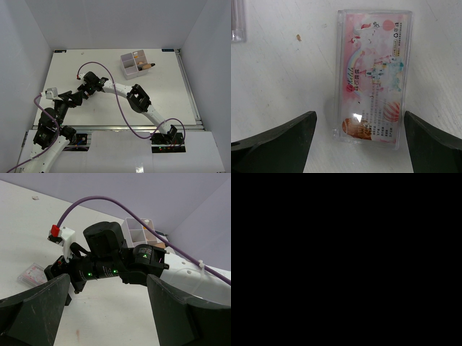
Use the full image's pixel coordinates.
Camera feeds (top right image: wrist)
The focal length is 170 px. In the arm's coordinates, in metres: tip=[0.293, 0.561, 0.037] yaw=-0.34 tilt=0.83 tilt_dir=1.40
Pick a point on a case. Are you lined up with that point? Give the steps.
Case: pixel (373, 78)
Going straight down, the gripper lands at: (359, 115)
Offset right in the picture: about 0.014 m
Offset up in the picture: about 0.033 m
Picture right, in the arm's axes = (cos(yaw), sin(yaw)) = (cos(-0.34), sin(-0.34)) = (0.943, -0.333)
Picture up, in the arm's axes = (-sin(yaw), cos(yaw)) = (0.333, 0.943)
Move = offset right * picture right + offset up * picture up = 0.014 * (0.943, -0.333) + 0.033 * (0.333, 0.943) = (0.024, 0.026) m
New position = tip + move = (0.293, 0.561) + (0.024, 0.026) = (0.317, 0.587) m
Length of the move = sqrt(0.024^2 + 0.026^2) = 0.035 m
Lined up (within 0.02 m)? 0.035 >= 0.02, so no
